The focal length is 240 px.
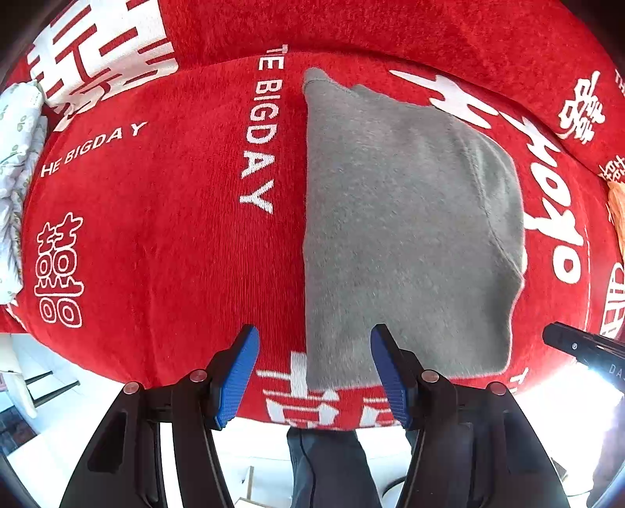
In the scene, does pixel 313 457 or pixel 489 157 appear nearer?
pixel 489 157

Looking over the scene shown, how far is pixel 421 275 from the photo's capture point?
0.174 metres

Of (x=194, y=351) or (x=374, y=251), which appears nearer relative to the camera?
(x=374, y=251)

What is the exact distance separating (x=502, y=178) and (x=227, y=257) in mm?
300

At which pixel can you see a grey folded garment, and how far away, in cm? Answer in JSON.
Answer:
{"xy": [406, 235], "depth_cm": 17.2}

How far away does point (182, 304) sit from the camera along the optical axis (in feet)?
0.743

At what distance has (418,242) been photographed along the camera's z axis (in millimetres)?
173

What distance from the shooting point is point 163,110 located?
247 millimetres

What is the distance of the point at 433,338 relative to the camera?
7.00 inches

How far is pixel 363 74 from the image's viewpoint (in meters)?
0.248

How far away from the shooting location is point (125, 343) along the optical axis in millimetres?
224

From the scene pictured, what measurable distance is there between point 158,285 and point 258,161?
175 mm

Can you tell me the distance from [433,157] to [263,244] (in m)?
0.176

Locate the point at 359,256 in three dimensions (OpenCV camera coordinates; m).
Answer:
(0.033, -0.007, 0.171)

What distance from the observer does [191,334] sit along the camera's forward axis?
0.225 m

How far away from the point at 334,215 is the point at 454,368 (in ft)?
0.573

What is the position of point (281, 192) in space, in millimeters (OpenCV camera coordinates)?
(-32, -72, 225)

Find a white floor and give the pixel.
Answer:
(59, 430)

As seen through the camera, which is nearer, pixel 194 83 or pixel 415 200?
pixel 415 200
